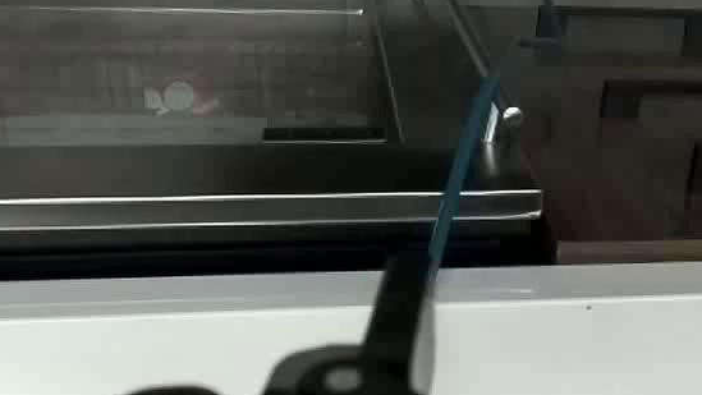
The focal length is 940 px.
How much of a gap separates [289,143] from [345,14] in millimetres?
550

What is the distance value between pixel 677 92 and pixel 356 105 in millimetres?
303

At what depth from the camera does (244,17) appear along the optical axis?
108.3 centimetres

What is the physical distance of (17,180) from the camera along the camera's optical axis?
21.89 inches

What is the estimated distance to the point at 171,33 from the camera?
3.275ft

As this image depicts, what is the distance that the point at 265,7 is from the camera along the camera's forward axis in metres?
1.130

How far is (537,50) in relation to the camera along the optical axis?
1006mm

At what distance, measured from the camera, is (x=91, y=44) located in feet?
3.150

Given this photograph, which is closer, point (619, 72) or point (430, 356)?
point (430, 356)

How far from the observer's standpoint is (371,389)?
0.114 meters

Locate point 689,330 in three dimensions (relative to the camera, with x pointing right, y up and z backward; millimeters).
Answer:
(197, -78, -524)

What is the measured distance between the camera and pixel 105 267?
1.818 feet

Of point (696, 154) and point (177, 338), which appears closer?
point (177, 338)

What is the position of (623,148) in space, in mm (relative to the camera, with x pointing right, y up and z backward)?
(210, 38, -703)

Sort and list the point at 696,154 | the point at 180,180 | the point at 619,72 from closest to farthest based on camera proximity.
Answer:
the point at 180,180 < the point at 696,154 < the point at 619,72

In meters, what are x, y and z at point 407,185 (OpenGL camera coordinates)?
(0.033, 0.007, -0.547)

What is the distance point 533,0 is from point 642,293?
893 mm

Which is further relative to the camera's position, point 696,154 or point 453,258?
point 696,154

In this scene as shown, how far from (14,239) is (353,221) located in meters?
0.181

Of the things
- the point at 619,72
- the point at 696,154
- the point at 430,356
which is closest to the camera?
the point at 430,356

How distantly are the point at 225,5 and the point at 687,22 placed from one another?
56.4 centimetres

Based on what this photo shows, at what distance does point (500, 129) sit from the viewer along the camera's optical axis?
0.590 m

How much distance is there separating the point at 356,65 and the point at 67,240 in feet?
1.312
